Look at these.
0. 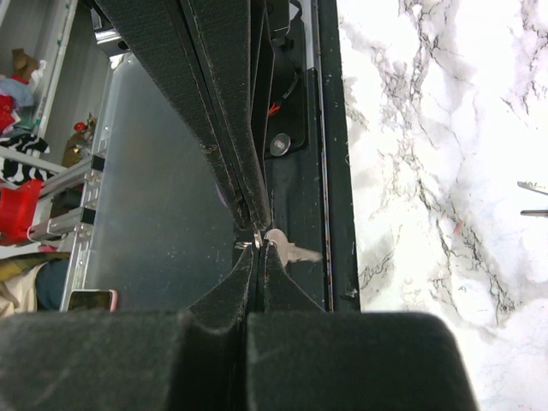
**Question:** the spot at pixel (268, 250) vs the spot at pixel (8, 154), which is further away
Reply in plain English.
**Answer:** That would be the spot at pixel (8, 154).

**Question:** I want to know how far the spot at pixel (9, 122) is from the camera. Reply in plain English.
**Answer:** It's about 62.6 inches away.

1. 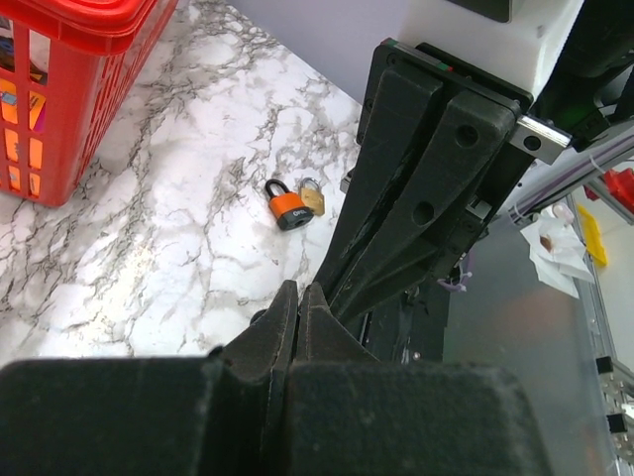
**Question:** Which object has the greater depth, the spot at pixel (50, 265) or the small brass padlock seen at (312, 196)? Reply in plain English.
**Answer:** The small brass padlock seen at (312, 196) is further away.

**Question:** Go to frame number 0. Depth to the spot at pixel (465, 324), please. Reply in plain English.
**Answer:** Its depth is about 10.1 inches.

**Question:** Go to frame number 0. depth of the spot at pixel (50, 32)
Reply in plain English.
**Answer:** Depth: 80.1 inches.

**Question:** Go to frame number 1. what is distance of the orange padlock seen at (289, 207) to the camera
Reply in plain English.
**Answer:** It's 19.2 inches away.

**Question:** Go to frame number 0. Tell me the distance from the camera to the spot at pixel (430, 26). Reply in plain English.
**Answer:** Its depth is about 13.3 inches.

